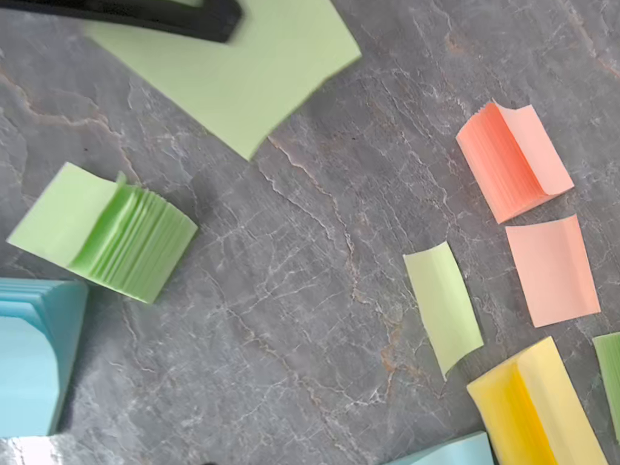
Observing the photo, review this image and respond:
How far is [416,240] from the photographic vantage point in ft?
1.00

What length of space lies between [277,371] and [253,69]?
0.554ft

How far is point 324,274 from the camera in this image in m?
0.29

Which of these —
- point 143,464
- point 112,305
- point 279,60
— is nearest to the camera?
point 279,60

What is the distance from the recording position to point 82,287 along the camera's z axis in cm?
28.0

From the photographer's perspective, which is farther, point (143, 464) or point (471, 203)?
point (471, 203)

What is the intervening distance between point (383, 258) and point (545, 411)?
0.16 m

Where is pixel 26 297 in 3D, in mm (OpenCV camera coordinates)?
(-131, 31, 244)

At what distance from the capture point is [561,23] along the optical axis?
1.250 feet

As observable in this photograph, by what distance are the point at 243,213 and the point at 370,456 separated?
0.17m

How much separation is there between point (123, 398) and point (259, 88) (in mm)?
185

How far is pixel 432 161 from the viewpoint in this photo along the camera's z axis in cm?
32.5

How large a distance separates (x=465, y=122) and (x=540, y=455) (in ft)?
0.77

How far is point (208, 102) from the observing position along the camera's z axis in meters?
0.20

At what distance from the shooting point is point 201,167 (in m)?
0.31

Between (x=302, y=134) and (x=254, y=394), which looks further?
(x=302, y=134)

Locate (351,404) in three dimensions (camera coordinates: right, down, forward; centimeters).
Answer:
(2.9, 10.6, 26.8)

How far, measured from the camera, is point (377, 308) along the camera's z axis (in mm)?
287

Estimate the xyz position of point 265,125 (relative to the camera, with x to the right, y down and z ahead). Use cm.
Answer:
(-1.7, -4.6, 20.4)

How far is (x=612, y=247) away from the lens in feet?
1.02

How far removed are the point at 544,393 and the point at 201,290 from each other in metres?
0.25

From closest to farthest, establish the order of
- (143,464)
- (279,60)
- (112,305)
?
(279,60) < (143,464) < (112,305)
